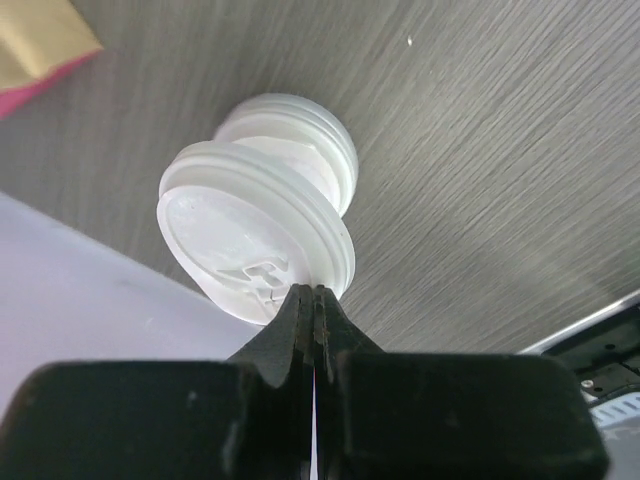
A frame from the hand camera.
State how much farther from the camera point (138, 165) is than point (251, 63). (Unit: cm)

It's 6.2 cm deeper.

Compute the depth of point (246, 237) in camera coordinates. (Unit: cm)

I'd estimate 14.4 cm.

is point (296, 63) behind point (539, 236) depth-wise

no

